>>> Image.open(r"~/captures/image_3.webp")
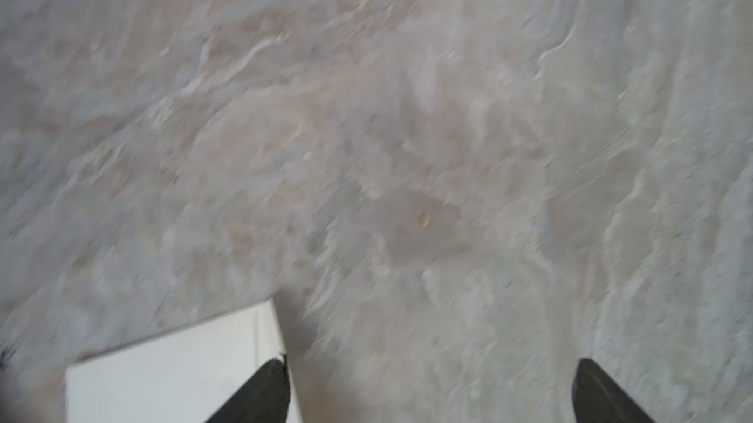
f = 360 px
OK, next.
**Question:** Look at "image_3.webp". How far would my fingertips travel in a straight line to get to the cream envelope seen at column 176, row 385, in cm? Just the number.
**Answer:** 19.9

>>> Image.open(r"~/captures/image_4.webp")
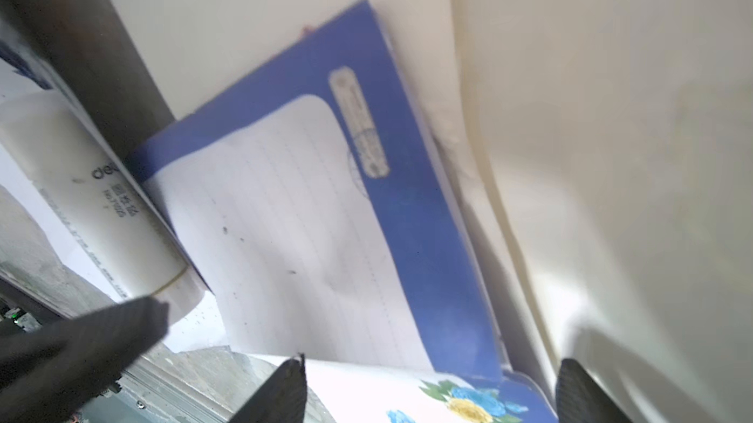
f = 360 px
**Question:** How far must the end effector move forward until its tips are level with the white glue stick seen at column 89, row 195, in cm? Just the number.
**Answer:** 6.8

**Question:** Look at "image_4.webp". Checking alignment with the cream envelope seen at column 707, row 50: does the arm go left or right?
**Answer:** right

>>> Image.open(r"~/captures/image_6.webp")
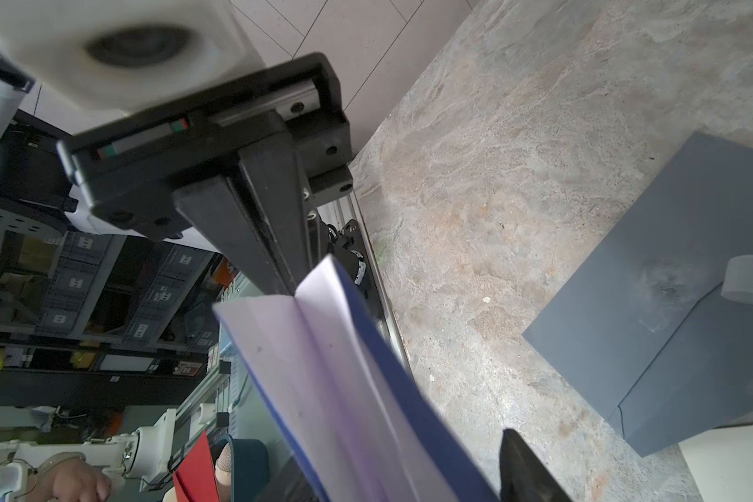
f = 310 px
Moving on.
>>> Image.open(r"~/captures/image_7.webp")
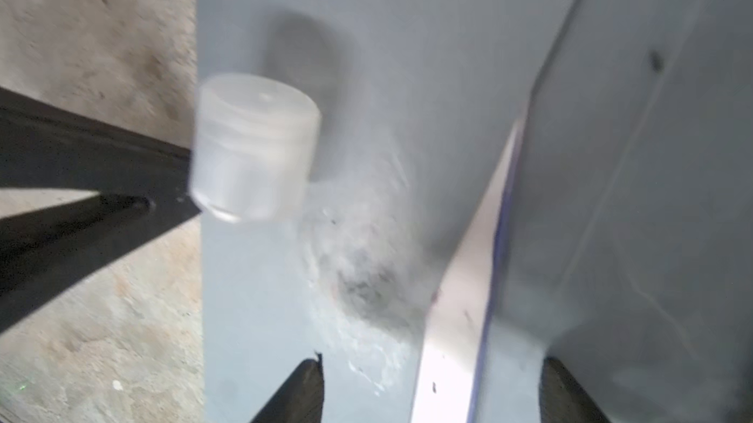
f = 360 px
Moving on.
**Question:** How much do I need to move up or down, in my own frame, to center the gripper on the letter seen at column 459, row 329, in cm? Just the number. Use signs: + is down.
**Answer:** -0.7

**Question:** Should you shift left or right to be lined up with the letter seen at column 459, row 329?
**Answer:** right

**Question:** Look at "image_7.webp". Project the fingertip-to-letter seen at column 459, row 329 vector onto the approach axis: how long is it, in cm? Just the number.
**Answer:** 1.0

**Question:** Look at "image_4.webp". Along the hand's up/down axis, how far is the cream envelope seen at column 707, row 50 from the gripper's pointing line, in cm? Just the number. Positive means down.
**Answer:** -7.9

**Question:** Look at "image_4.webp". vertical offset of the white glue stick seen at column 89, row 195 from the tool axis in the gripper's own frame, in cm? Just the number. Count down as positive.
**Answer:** -1.4

